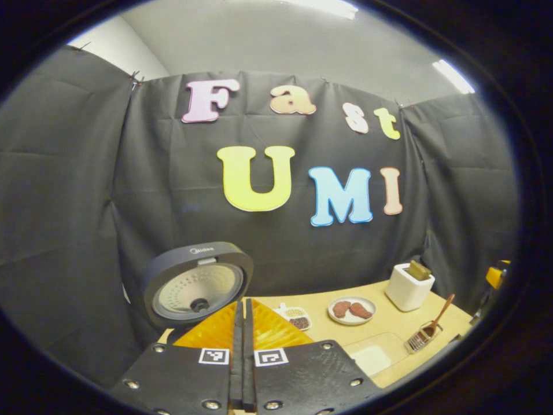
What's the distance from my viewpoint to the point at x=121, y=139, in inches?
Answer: 25.7
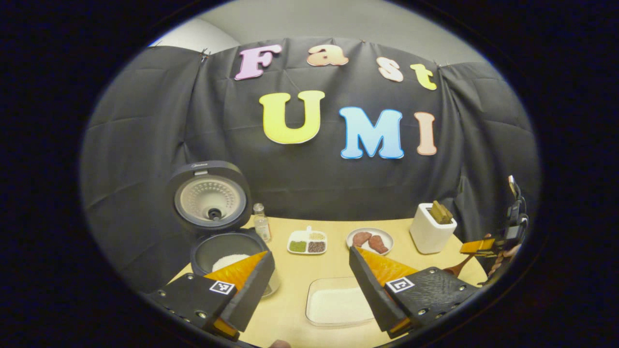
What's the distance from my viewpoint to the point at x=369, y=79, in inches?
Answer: 27.4
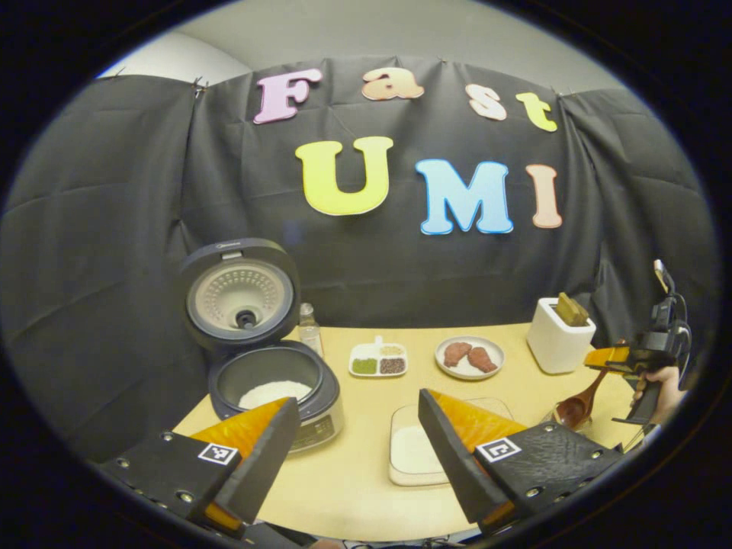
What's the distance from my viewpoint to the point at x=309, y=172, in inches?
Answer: 32.7
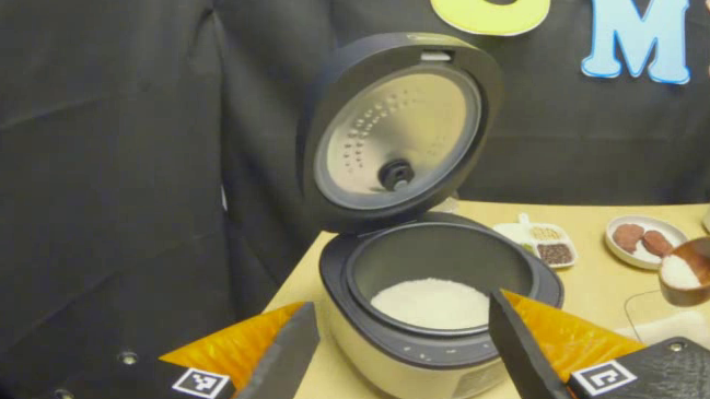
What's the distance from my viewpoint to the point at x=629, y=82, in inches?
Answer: 26.6
